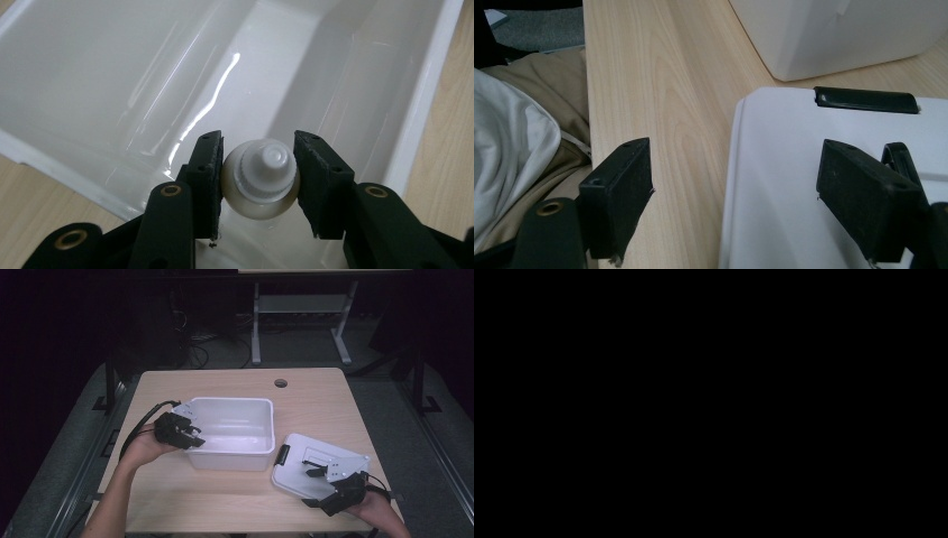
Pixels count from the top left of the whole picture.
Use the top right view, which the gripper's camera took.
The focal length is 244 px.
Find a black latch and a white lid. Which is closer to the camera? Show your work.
Black latch: at (865, 100), depth ~ 16.8 cm
White lid: at (776, 185), depth ~ 14.0 cm
Compare the depths: 14.0 < 16.8
Answer: white lid
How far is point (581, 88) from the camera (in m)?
0.326
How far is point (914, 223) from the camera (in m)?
0.064
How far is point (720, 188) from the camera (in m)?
0.168
